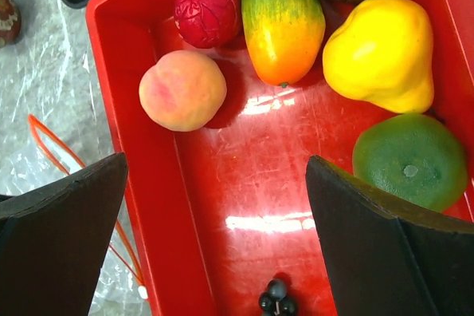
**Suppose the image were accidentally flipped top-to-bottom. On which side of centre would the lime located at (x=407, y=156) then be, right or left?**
right

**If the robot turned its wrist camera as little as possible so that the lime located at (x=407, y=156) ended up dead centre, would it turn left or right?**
right

